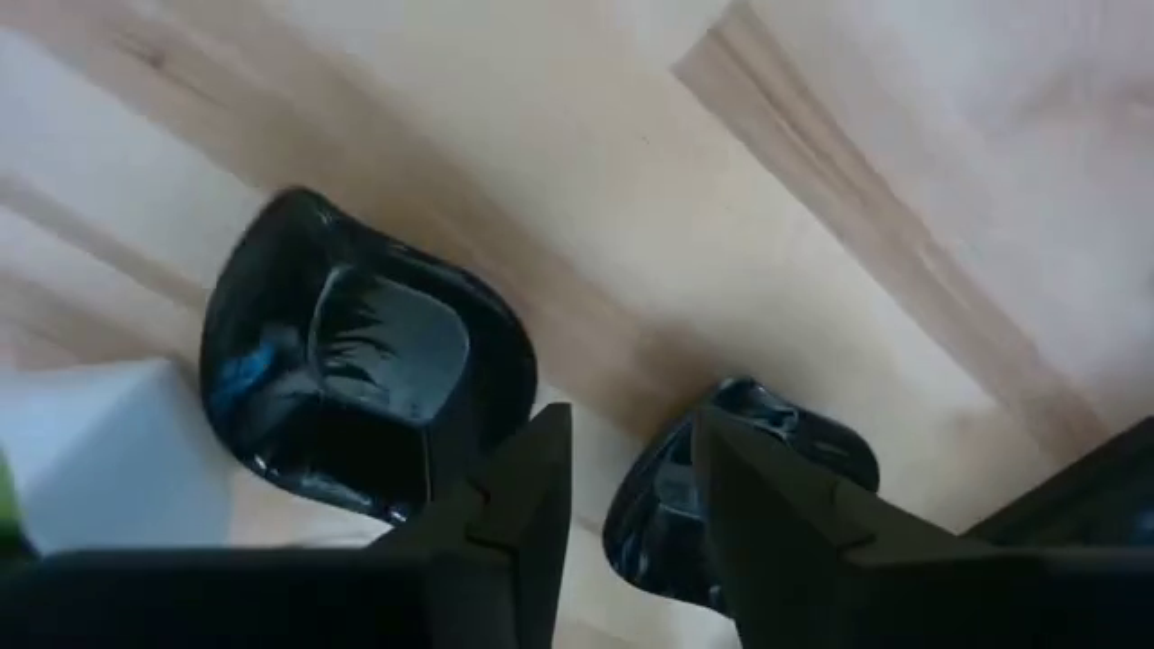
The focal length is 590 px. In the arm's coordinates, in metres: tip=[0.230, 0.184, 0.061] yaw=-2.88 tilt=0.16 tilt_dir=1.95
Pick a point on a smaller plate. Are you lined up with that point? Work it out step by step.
Smaller plate: pixel (659, 529)
Where the gripper would land: (609, 271)
Offset right in the picture ≈ 0.017 m
Offset up in the picture ≈ -0.077 m
Picture right, in the arm's axes = (cos(yaw), sin(yaw)) = (cos(-2.88), sin(-2.88)) = (-0.966, -0.259)
Picture up, in the arm's axes = (-sin(yaw), cos(yaw)) = (0.259, -0.966)
Move = offset right · picture right + offset up · picture up = 0.017 · (-0.966, -0.259) + (-0.077) · (0.259, -0.966) = (-0.036, 0.070) m
New position = tip + move = (0.230, 0.184) + (-0.036, 0.070) = (0.194, 0.254) m
Distance to move = √((-0.036)² + 0.070²) = 0.079 m
Lined up (within 0.02 m)? 0.079 ≥ 0.02, so no
